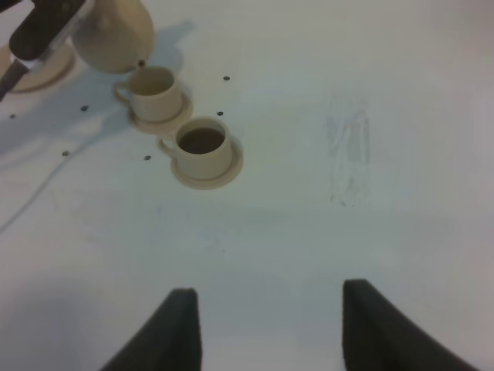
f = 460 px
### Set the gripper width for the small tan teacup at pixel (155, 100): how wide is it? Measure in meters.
0.063 m.

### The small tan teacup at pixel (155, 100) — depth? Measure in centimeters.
51.0 cm.

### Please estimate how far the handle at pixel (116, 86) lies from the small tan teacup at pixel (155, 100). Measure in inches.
4.1 in.

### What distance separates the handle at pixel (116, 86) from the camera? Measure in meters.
0.585 m.

